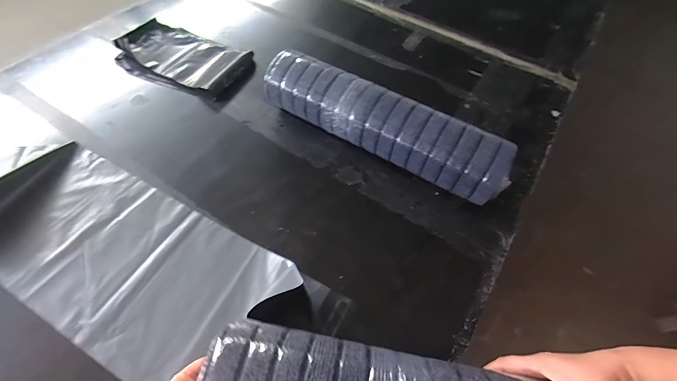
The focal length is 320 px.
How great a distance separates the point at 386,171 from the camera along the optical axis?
69.6cm

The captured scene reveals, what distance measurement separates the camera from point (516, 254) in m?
1.69

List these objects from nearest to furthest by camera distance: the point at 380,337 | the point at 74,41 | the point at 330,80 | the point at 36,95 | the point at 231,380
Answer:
the point at 231,380, the point at 380,337, the point at 330,80, the point at 36,95, the point at 74,41

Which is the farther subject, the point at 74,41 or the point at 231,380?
the point at 74,41

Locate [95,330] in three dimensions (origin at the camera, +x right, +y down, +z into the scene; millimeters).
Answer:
(-371, 213, 492)

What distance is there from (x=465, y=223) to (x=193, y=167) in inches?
21.88

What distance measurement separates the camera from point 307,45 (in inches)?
39.95

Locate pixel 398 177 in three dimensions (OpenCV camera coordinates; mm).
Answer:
(128, -27, 681)

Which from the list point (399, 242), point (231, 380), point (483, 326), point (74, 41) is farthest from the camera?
point (483, 326)

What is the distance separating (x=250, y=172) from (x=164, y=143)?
216mm

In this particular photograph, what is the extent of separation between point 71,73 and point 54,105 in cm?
12.8

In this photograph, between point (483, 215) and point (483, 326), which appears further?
point (483, 326)

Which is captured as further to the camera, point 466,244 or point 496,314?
point 496,314

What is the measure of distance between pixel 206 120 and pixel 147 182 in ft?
0.65

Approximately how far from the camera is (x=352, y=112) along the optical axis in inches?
24.99

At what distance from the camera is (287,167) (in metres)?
0.68

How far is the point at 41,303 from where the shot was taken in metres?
0.51

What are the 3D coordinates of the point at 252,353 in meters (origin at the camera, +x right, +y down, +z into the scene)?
(-0.091, 0.171, 0.339)

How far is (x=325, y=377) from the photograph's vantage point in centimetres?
32.2

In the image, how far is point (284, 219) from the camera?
0.61 metres

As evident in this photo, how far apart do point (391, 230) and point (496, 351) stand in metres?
1.04

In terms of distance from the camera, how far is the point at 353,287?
0.55 metres

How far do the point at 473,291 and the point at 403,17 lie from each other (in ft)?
2.98
